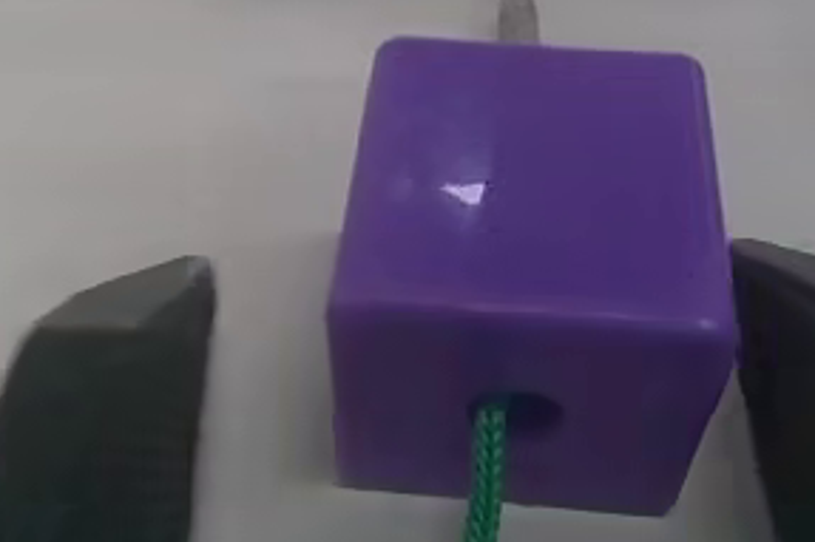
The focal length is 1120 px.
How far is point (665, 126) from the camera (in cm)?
8.8
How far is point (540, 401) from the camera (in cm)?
8.2
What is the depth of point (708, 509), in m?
0.096
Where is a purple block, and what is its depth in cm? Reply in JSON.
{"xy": [535, 245], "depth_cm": 8.0}
